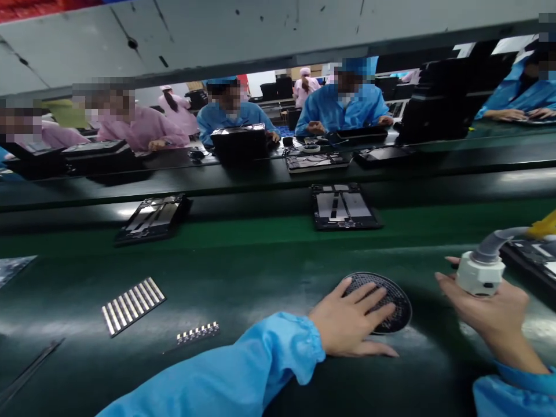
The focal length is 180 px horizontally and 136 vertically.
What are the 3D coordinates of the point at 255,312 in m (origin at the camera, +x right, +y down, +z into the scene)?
(-0.040, 0.251, 0.331)

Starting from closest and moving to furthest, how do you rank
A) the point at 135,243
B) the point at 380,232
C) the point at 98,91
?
the point at 380,232 < the point at 135,243 < the point at 98,91

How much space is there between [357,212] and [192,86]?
5.948 metres

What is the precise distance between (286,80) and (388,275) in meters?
4.227

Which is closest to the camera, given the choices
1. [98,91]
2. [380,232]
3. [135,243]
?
[380,232]

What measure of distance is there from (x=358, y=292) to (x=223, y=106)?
1209 millimetres

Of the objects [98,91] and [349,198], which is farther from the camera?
[98,91]

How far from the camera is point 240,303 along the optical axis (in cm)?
34.8

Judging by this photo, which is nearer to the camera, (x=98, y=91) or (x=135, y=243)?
(x=135, y=243)

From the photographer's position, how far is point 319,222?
46.3cm

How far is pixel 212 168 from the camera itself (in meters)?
1.056

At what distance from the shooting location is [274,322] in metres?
0.240

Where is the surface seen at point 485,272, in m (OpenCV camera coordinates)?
(0.212, 0.087, 0.177)

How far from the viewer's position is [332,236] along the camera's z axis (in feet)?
1.470

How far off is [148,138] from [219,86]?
0.717m

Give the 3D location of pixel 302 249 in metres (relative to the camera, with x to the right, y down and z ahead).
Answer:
(0.057, 0.128, 0.421)

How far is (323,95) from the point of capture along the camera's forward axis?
101.6cm

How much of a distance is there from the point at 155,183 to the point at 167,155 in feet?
1.796

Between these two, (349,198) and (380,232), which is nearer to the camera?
(380,232)

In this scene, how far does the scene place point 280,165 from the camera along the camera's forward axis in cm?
92.1

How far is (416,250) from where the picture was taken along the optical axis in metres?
0.382

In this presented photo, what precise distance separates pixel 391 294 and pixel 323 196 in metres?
0.351

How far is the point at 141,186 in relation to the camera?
0.884 meters
